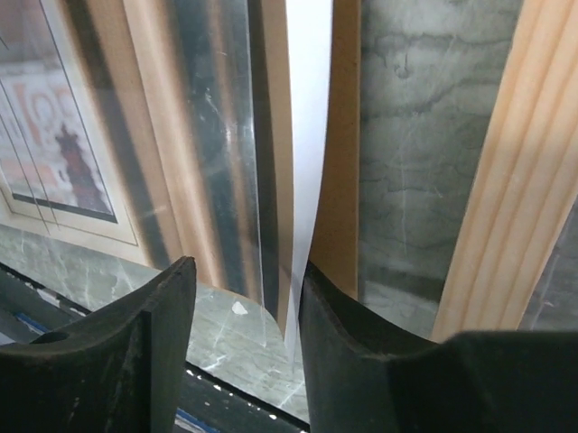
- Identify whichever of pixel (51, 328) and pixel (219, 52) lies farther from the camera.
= pixel (51, 328)
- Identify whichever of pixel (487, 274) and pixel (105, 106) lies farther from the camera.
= pixel (105, 106)
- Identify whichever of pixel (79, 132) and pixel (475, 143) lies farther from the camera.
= pixel (79, 132)
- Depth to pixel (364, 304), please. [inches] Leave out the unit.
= 6.2
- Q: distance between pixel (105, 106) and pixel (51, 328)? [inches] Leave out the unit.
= 11.1
